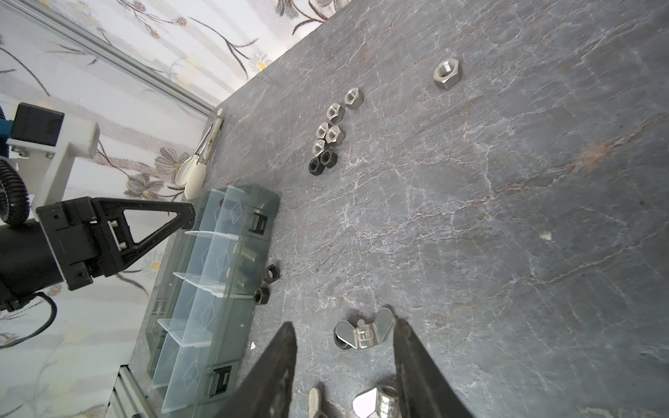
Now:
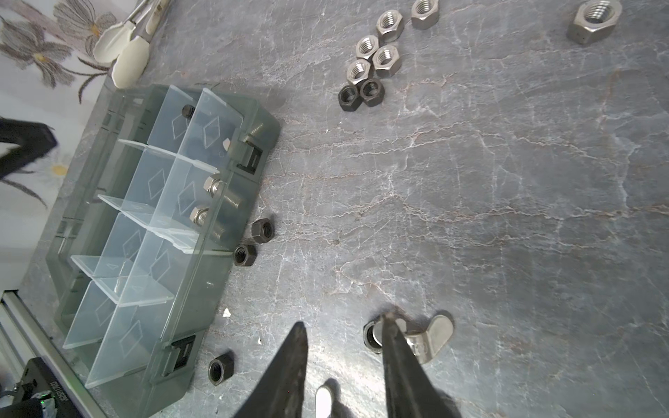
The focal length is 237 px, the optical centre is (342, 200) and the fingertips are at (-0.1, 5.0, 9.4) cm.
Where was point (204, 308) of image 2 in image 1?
[236, 342]
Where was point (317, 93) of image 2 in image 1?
[299, 168]
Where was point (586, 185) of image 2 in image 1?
[464, 183]
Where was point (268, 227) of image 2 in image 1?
[274, 270]
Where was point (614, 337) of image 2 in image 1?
[502, 294]
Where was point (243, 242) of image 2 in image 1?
[260, 287]
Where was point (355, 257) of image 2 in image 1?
[329, 279]
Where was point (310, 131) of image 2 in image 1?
[297, 195]
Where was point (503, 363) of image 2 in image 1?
[431, 338]
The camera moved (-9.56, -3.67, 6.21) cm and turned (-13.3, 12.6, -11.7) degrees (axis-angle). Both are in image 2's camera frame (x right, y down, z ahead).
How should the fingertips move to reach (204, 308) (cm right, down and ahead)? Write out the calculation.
In image 1: (236, 342)
Lens distortion: small, but non-square pixels can throw off triangulation
Depth ≈ 23.8 cm
Right of the camera ≈ -14.0 cm
Down from the camera ≈ 10.2 cm
Offset = (right, down, depth) − fingertips = (-14.0, 10.2, 23.8) − (-0.1, 5.0, 9.4) = (-13.9, 5.2, 14.4) cm
Between the fingers? no
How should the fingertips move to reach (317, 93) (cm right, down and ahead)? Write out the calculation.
In image 1: (299, 168)
Lens distortion: small
Corrected for the turn = (299, 168) rotated by (13.3, -12.6, 11.7) degrees = (252, 90)
Disparity in x = 252 − 317 = -65 px
Pixels from centre = 252 − 342 = -90 px
Depth = (focal length × move right − pixels from centre × move ahead) ÷ disparity = (237 × (-9.56) − (-90) × 6.21) ÷ (-65) = (-2265.72 − (-558.9)) ÷ (-65) = -1706.82 ÷ (-65) = 26.3 cm
Right of the camera ≈ -2.9 cm
Down from the camera ≈ -11.2 cm
Offset = (right, down, depth) − fingertips = (-2.9, -11.2, 26.3) − (-0.1, 5.0, 9.4) = (-2.8, -16.2, 16.9) cm
Between the fingers? no
